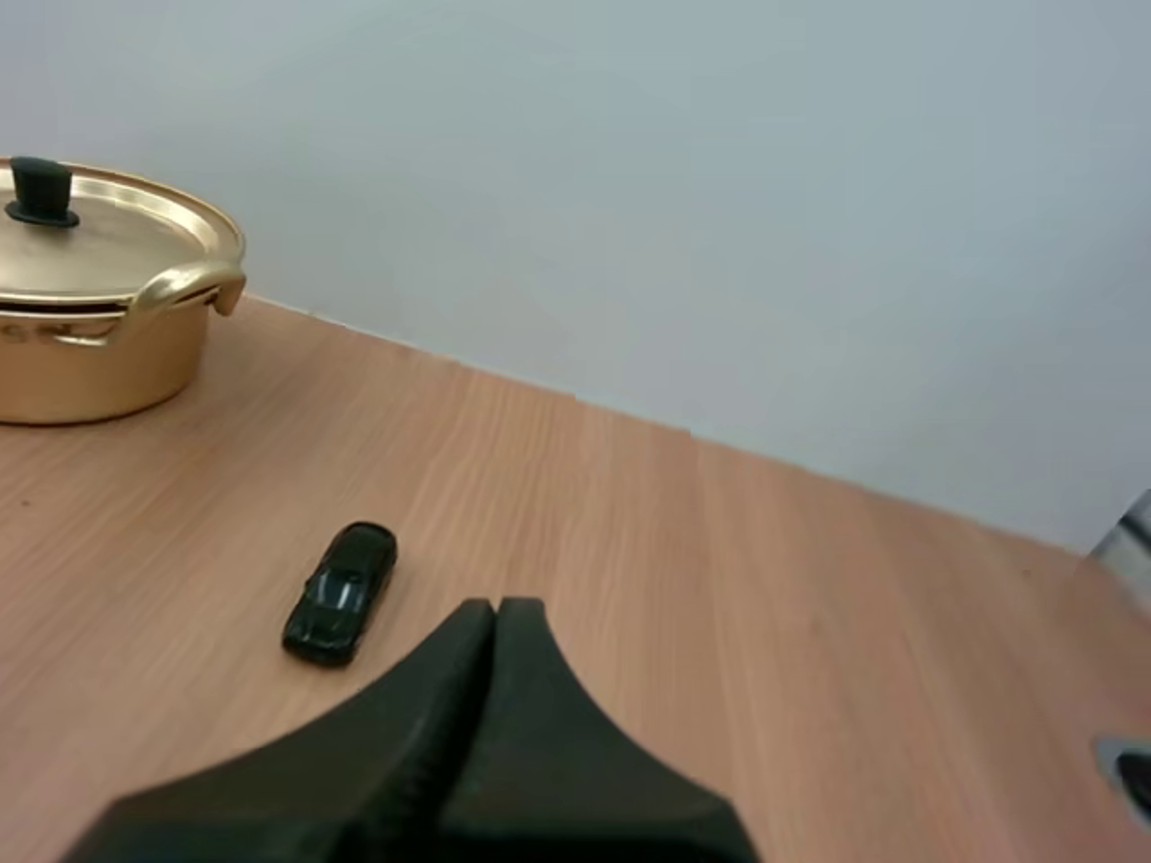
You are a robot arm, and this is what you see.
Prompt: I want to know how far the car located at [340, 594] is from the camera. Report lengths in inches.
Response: Its depth is about 10.7 inches.

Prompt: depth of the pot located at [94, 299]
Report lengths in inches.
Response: The pot located at [94, 299] sits about 11.3 inches away.

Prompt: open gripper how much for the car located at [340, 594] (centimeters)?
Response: Approximately 2.8 centimeters.

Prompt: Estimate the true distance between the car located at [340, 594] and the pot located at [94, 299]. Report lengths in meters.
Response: Roughly 0.163 meters in a straight line.

